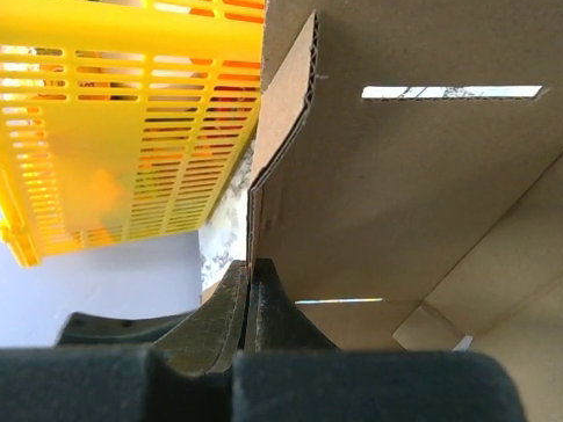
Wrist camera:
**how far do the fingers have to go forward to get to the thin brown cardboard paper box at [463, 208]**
18 mm

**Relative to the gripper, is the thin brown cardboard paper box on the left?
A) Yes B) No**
B

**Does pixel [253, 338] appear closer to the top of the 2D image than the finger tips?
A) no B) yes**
A

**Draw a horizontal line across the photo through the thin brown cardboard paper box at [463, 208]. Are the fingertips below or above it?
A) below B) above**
A

